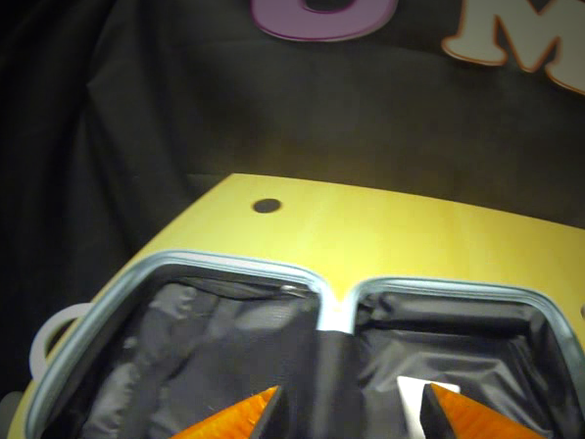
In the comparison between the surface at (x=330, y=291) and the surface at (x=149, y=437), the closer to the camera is the surface at (x=149, y=437).
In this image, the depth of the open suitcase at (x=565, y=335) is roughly 18 centimeters.
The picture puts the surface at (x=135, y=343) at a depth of 26 centimeters.
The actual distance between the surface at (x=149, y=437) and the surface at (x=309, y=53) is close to 65 centimeters.
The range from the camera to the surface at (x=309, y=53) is 51 centimeters.
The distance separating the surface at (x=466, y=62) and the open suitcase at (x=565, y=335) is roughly 52 centimeters.
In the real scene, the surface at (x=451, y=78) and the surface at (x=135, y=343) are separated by 64 centimeters, point to point.
